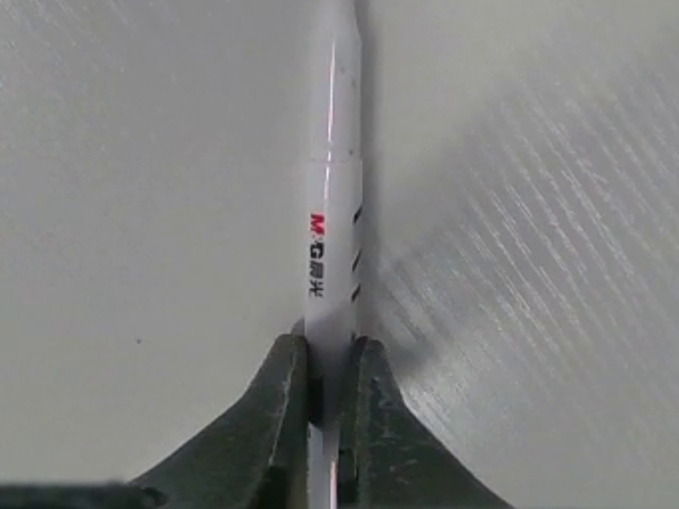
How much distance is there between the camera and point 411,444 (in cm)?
9.2

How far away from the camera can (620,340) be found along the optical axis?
0.157m

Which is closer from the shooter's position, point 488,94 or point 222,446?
point 222,446

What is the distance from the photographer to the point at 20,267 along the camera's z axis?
14.1 centimetres

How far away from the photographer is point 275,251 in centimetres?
14.4

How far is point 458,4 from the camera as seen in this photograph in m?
0.134

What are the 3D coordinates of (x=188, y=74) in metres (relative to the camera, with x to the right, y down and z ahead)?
(-0.026, -0.031, 0.133)

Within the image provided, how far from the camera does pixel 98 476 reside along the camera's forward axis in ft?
0.505

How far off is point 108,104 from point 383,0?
50mm

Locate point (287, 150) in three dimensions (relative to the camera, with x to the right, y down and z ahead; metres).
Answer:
(-0.009, -0.019, 0.139)

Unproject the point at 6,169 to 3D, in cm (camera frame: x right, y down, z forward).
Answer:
(-5.7, -1.4, 13.5)

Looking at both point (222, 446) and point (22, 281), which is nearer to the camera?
point (222, 446)

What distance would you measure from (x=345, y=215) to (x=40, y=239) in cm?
5.4

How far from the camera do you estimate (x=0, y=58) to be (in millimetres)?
130

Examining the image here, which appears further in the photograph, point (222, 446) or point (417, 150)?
point (417, 150)

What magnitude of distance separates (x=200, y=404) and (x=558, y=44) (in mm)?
95

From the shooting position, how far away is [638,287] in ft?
0.506

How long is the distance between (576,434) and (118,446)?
94mm

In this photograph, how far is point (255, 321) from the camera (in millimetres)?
148

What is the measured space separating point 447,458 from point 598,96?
3.25 inches
